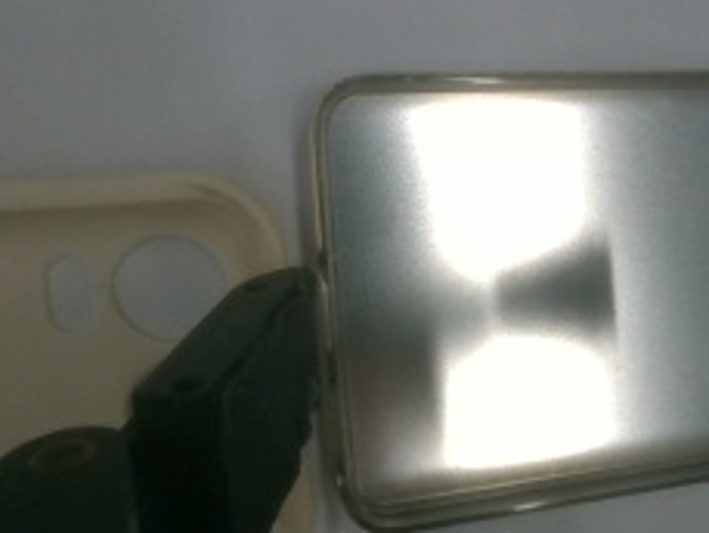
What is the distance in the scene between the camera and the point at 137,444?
6.8 cm

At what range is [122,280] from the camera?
12.0 centimetres

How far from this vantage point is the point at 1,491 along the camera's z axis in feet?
0.208

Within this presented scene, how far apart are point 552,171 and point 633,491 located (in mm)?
68

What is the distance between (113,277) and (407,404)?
0.182 ft

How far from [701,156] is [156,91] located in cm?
10.2

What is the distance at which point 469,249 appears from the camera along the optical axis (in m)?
0.125

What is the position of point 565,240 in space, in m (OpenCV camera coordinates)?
(0.041, -0.005, 0.126)

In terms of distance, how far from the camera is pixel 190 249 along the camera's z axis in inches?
4.73

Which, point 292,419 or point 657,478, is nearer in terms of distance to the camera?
point 292,419

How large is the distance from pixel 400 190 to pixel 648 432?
0.072m

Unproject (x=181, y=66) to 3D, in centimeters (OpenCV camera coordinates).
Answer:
(-2.8, -3.3, 11.7)

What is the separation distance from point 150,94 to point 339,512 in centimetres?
8.1

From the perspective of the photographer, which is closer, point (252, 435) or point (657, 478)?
point (252, 435)

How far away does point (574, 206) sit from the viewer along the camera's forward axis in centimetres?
12.5

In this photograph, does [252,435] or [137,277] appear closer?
[252,435]

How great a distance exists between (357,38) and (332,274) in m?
0.042

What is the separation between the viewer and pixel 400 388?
4.99 inches

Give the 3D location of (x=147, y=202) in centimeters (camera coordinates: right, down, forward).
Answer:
(-3.3, -1.0, 11.7)

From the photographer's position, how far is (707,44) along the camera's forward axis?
0.124 metres

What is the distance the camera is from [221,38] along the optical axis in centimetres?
11.7
